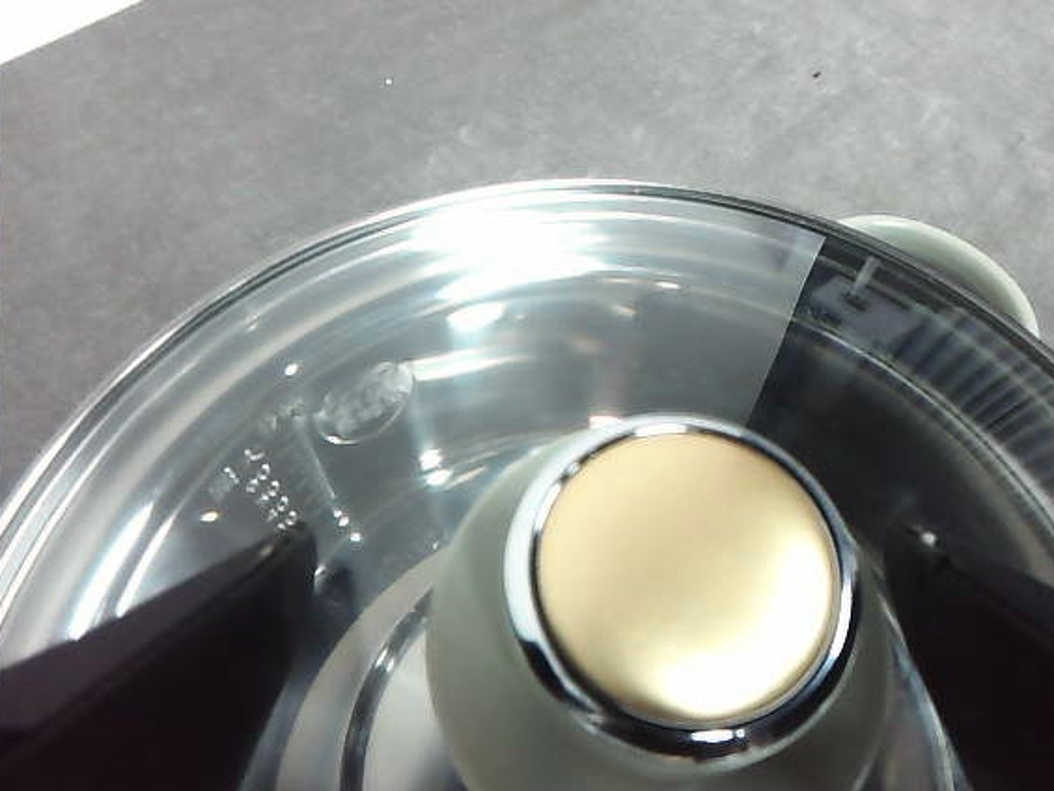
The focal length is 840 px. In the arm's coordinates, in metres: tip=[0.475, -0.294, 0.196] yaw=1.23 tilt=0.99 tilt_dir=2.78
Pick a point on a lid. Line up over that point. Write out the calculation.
Lid: pixel (340, 400)
Going straight down, the gripper lands at: (601, 545)
Offset right in the picture ≈ -0.061 m
Offset up in the picture ≈ 0.059 m
Picture right, in the arm's axes = (cos(yaw), sin(yaw)) = (cos(1.23), sin(1.23)) = (0.334, 0.942)
Picture up, in the arm's axes = (-sin(yaw), cos(yaw)) = (-0.942, 0.334)
Move = offset right × picture right + offset up × picture up = -0.061 × (0.334, 0.942) + 0.059 × (-0.942, 0.334) = (-0.076, -0.038) m
Target = tip + move = (0.475, -0.294) + (-0.076, -0.038) = (0.399, -0.332) m
Distance to move = √((-0.076)² + (-0.038)²) = 0.085 m
Lined up before moving (within 0.02 m)? 0.085 ≥ 0.02, so no
